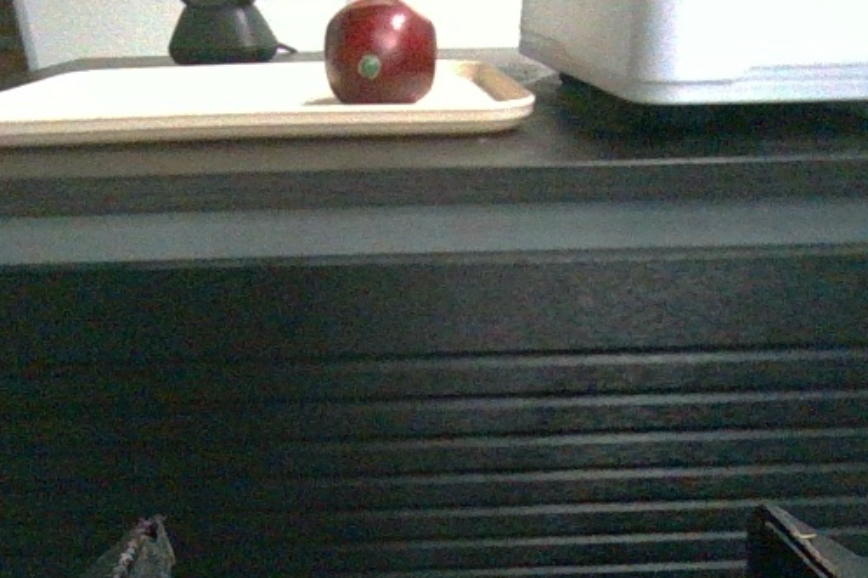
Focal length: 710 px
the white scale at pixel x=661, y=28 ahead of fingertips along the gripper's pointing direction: 0.25 m
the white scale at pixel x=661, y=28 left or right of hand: right
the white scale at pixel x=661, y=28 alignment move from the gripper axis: right by 0.10 m, up by 0.05 m
